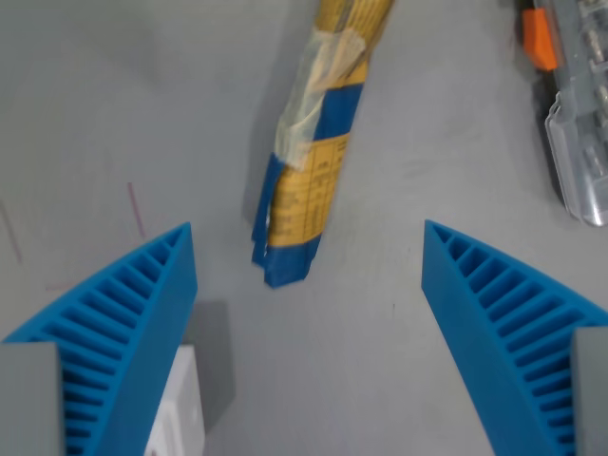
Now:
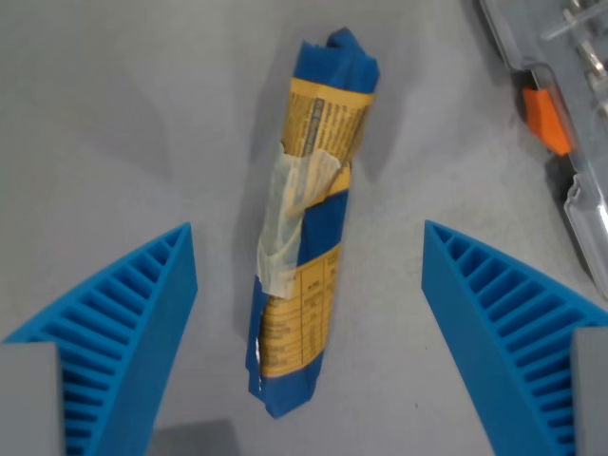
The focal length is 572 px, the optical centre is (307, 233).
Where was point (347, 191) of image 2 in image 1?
[362, 84]
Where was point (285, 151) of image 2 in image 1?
[318, 29]
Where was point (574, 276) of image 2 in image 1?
[545, 196]
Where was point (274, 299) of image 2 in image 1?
[288, 169]
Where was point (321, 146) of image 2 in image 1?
[352, 25]
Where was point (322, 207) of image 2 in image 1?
[340, 93]
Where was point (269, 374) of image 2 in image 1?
[274, 243]
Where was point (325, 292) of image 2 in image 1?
[331, 176]
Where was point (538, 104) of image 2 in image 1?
[534, 21]
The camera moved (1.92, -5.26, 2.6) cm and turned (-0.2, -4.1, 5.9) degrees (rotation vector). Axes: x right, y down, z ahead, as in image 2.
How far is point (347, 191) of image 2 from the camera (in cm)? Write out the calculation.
In image 1: (362, 84)
Lens distortion: small
Without the rotation = (362, 84) rotated by (0.2, 4.1, -5.9) degrees = (388, 74)
Shift in y = 74 - 191 = -117 px
Pixels from centre = 74 - 233 = -159 px
Depth = (focal length · move down - pixels from centre · move ahead) / shift = (572 · (-5.26) - (-159) · 2.6) / (-117) = (-3008.72 - (-413.4)) / (-117) = -2595.32 / (-117) = 22.2 cm
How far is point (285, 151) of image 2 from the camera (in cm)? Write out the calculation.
In image 1: (318, 29)
Lens distortion: small
Without the rotation = (318, 29) rotated by (0.2, 4.1, -5.9) degrees = (338, 24)
Shift in y = 24 - 151 = -127 px
Pixels from centre = 24 - 233 = -209 px
Depth = (focal length · move down - pixels from centre · move ahead) / shift = (572 · (-5.26) - (-209) · 2.6) / (-127) = (-3008.72 - (-543.4)) / (-127) = -2465.32 / (-127) = 19.4 cm
